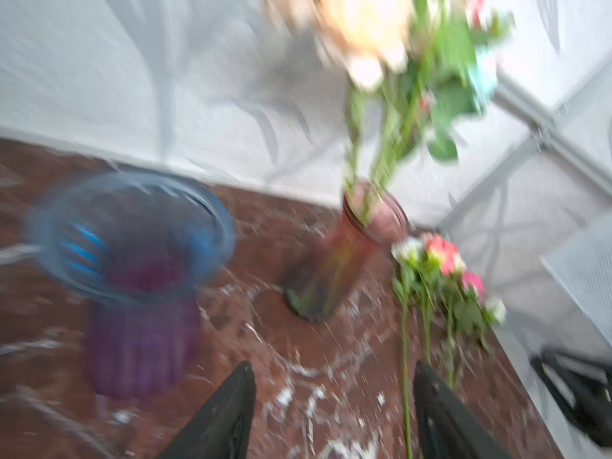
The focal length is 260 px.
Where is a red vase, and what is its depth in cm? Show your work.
Position in the image: (320, 282)
Edge pixels: (291, 306), (392, 197)
Apparent size = sqrt((392 - 291)**2 + (306 - 197)**2) = 149 px
True size ~ 22.6 cm
Distance = focal length * true size / apparent size = 260 * 22.6 / 149 = 39.4 cm
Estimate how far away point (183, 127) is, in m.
0.467
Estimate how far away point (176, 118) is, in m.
0.453
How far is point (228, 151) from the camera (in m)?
0.523
